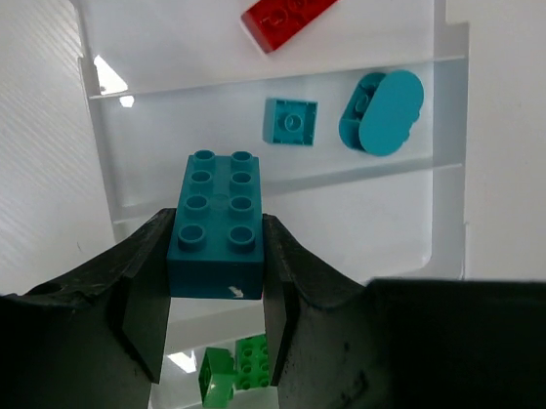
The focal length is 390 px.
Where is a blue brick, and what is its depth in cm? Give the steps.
Position in the image: (217, 240)
Endpoints: (174, 223), (261, 225)
Size in pixels = √((261 − 174)² + (225 − 223)²) = 87 px
Real size ≈ 3.0 cm
Distance = focal length × real size / size in pixels = 390 × 3.0 / 87 = 13.4 cm
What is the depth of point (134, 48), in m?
0.256
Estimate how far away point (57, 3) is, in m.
0.243
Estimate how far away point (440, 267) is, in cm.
33.3
